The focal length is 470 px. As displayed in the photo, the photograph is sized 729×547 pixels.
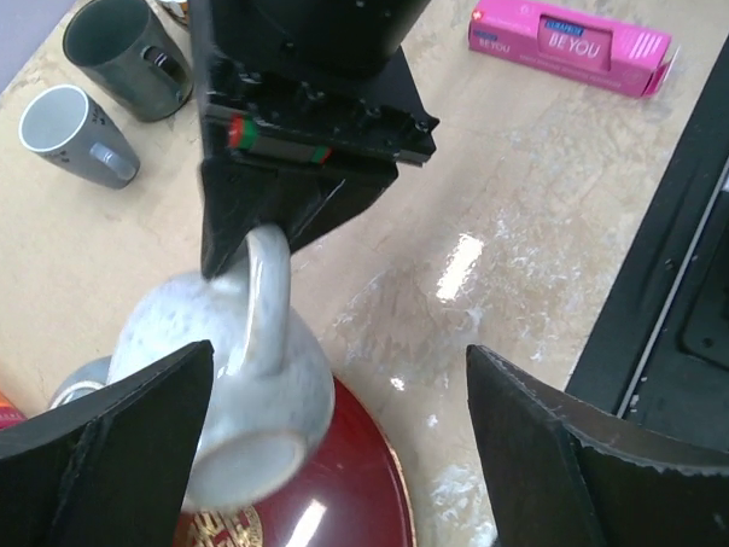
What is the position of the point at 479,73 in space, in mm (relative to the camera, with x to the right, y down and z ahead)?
(107, -186, 435)

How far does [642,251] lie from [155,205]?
435mm

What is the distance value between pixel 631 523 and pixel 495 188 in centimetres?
35.8

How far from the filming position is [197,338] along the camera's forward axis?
175 mm

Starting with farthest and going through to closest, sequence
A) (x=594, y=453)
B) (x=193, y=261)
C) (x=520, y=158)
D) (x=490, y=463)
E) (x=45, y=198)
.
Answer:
(x=45, y=198) > (x=193, y=261) > (x=520, y=158) > (x=490, y=463) > (x=594, y=453)

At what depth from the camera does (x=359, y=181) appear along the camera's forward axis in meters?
0.160

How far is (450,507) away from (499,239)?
0.204 meters

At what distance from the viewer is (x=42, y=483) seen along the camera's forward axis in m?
0.067

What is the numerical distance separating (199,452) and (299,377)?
0.045 metres

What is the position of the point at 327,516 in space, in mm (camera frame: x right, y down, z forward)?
(-26, 174, 334)

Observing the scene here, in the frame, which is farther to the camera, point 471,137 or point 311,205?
point 471,137

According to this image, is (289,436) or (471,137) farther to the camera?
(471,137)

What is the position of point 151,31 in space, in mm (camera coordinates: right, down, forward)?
(-194, -220, 426)

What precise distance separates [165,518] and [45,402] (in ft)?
1.289

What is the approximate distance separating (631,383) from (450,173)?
0.704ft

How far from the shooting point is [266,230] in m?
0.174

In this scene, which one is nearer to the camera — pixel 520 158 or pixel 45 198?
pixel 520 158

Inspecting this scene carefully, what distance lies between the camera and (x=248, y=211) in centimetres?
16.2

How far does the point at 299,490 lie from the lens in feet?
1.128

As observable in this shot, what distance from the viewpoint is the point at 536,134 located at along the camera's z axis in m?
0.403

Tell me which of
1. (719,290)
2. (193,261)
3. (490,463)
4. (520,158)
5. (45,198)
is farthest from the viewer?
(45,198)

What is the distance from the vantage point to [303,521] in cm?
33.7

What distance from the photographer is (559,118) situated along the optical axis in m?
0.403
